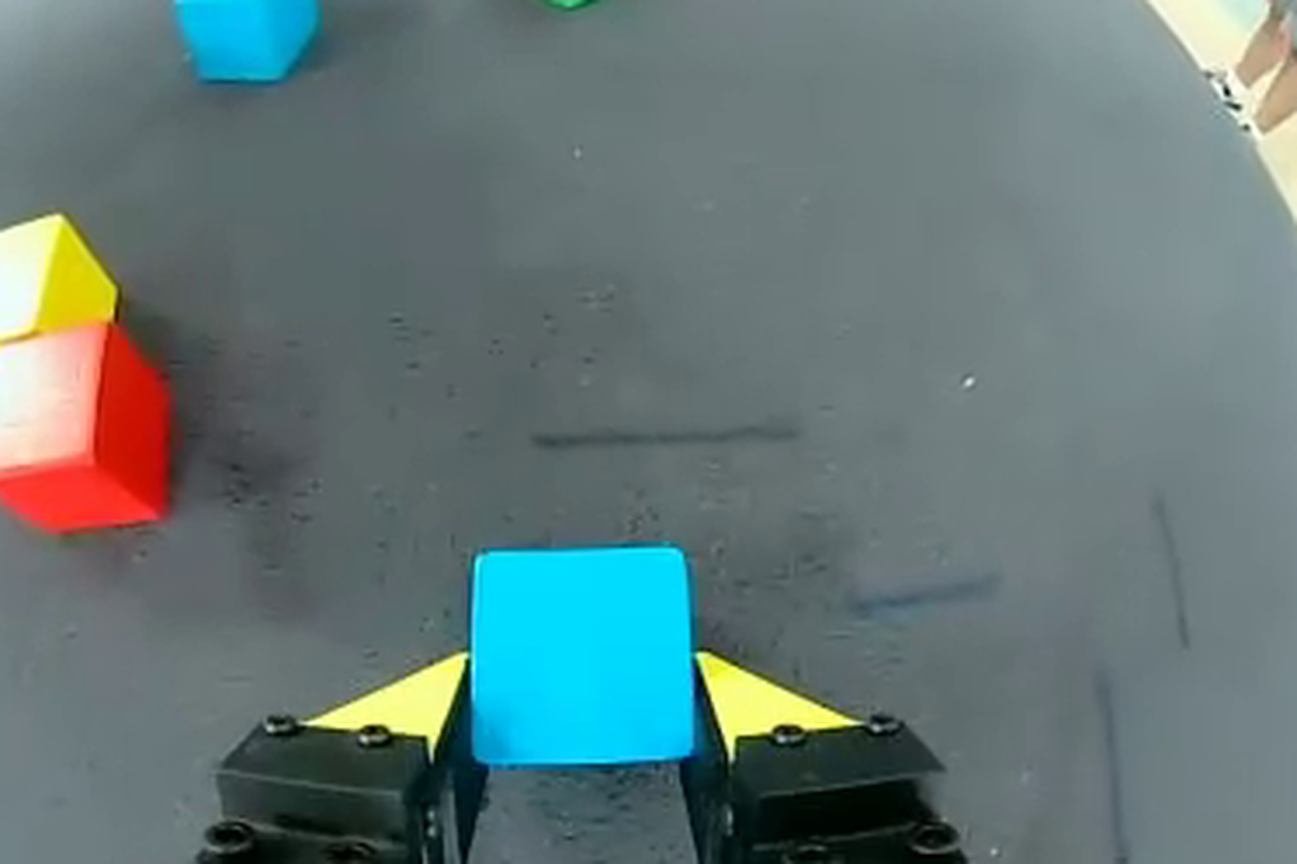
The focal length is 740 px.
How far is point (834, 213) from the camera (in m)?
0.173
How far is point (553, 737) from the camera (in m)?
0.090
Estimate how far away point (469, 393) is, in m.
0.143
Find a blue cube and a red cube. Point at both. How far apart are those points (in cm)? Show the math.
Blue cube: pixel (580, 633), depth ≈ 9.6 cm
Red cube: pixel (74, 414), depth ≈ 10.2 cm
Offset in the image plane ≈ 9.3 cm
Depth offset = 10.2 − 9.6 = 0.6 cm
Total distance = √(offset in the image plane² + depth offset²) = √(9.3² + 0.6²) = 9.3 cm
